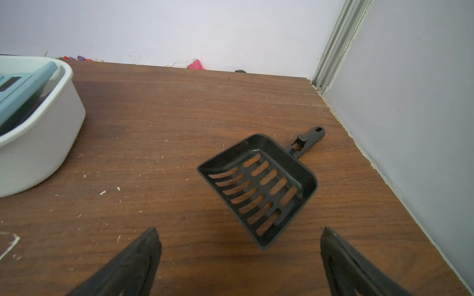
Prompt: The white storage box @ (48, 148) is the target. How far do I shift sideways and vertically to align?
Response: Correction is 190 mm left and 10 mm up.

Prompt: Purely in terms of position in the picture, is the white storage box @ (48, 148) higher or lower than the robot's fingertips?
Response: In the picture, the white storage box @ (48, 148) appears higher than the robot's fingertips.

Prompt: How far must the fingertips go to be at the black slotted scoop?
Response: About 122 mm.

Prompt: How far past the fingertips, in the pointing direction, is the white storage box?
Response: 82 mm forward.

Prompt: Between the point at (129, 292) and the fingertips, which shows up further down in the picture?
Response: In the picture, the point at (129, 292) appears further down.

